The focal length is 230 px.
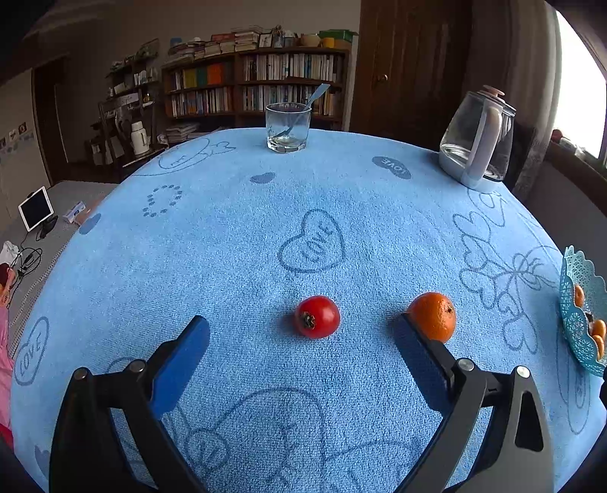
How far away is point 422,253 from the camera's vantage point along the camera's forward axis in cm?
20.9

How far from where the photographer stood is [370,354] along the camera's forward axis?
13.9 centimetres

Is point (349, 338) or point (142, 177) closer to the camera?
point (349, 338)

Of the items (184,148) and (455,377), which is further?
(184,148)

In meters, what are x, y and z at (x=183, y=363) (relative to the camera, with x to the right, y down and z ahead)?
(-0.048, 0.046, 0.078)

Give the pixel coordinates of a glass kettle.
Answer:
[478,144]

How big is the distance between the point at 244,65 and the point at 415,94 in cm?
130.4

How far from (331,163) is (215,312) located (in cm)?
26.9

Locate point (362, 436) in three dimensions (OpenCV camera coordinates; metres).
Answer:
(0.035, 0.107, 0.099)

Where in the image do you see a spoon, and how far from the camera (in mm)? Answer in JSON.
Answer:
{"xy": [320, 92], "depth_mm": 280}

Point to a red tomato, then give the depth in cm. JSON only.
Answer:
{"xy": [317, 317], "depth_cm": 13.5}

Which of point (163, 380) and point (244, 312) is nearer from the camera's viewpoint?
point (163, 380)

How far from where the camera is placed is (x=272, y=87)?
1419mm

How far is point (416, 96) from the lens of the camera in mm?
1304

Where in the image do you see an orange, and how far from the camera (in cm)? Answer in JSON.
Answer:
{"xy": [433, 317], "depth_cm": 13.0}

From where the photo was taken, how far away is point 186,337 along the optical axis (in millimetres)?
86

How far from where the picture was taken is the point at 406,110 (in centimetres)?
141.0

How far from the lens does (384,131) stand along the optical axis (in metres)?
1.57

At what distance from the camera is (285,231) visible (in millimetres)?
216

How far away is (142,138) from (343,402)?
186.4cm

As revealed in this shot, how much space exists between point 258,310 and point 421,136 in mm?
1900
